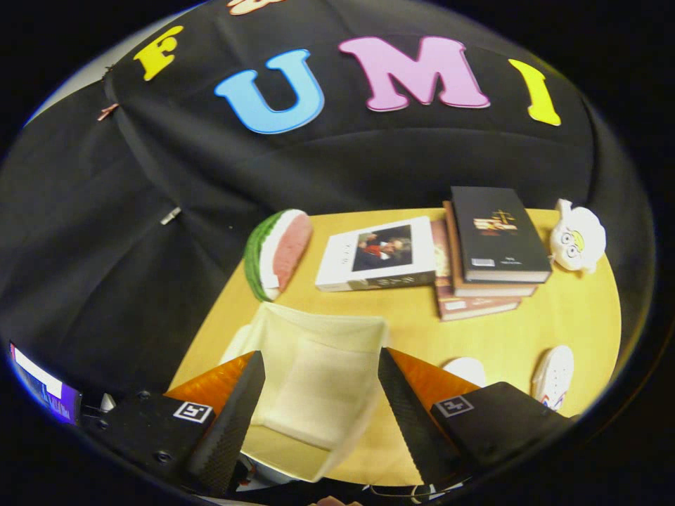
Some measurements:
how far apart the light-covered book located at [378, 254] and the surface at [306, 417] Roughly 16.0 inches.
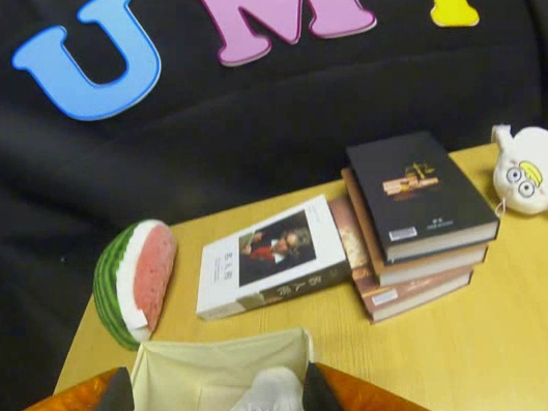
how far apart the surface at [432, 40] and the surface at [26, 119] Roughly 41.4 inches.
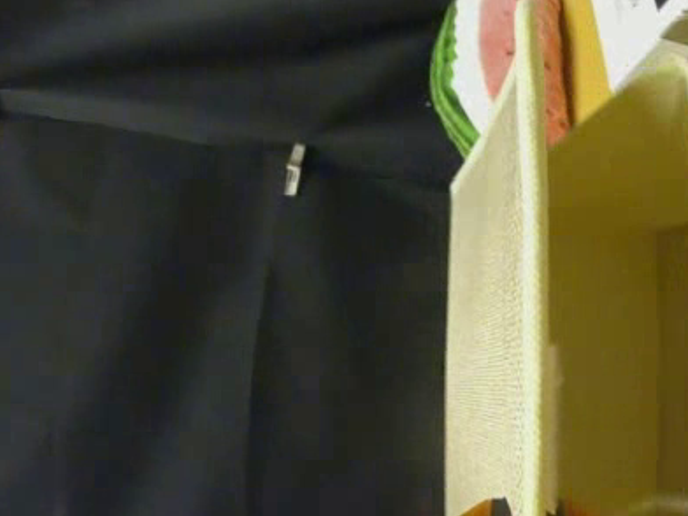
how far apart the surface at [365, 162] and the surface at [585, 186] Roughly 35.4 inches.
